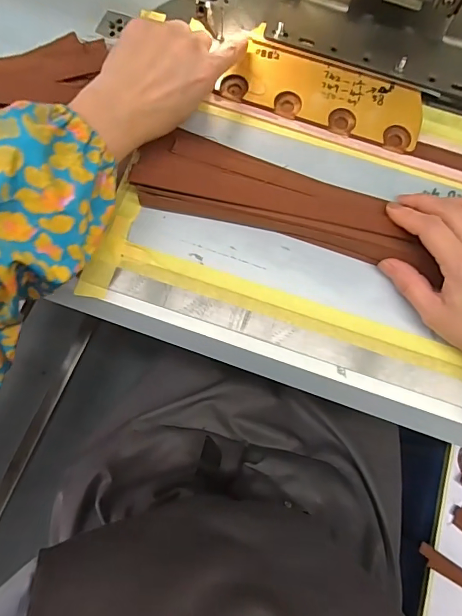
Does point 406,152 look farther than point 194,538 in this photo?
Yes

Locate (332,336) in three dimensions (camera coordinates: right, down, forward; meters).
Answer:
(0.080, 0.022, 0.343)

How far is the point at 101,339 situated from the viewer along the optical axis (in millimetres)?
1201

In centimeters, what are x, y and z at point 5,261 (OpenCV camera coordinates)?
(-13.5, -2.8, 26.1)

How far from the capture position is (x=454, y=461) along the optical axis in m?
0.660

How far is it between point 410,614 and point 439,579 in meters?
0.084

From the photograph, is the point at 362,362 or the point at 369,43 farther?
the point at 369,43

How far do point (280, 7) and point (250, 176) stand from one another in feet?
0.577

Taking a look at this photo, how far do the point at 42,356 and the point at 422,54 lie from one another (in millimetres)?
1102

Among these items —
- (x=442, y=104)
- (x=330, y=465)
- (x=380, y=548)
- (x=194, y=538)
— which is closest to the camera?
(x=194, y=538)

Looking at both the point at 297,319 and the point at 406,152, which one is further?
the point at 406,152

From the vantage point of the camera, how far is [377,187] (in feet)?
1.219

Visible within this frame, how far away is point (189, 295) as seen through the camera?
0.348m

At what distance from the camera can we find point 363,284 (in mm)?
356

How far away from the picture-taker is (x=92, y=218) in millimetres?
312

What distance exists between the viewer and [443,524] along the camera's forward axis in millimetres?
635

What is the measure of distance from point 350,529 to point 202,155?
16.71 inches

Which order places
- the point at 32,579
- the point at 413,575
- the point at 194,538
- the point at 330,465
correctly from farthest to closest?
the point at 413,575, the point at 330,465, the point at 194,538, the point at 32,579

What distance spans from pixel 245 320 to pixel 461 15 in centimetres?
31.7

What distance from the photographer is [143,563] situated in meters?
0.270

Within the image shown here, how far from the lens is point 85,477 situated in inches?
19.31

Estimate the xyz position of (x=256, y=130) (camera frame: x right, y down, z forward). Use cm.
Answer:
(2.2, -15.7, 38.6)

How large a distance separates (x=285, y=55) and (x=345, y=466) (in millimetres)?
462
